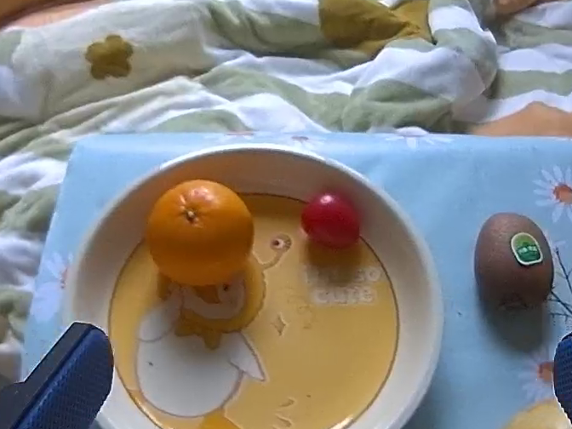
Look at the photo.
The kiwi should sit in the middle of the final image. Trimming is not allowed, only adding canvas: which side, right or left?
Options: left | right
Answer: right
Shifting my gaze from the kiwi to the orange at pixel (200, 225) in this shot, do my eyes move left or right?
Options: right | left
Answer: left
